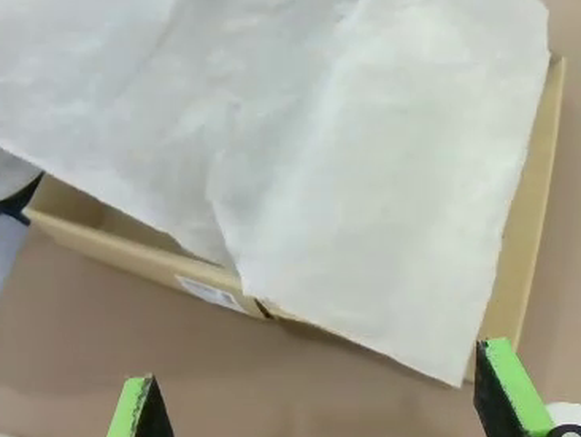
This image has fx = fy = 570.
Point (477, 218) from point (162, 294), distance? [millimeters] 289 mm.
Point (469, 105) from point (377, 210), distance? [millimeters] 117 mm.
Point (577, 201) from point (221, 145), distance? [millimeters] 336 mm.
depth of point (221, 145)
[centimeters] 45.0 cm.
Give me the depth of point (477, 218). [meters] 0.411 m.
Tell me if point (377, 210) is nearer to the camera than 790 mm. Yes.
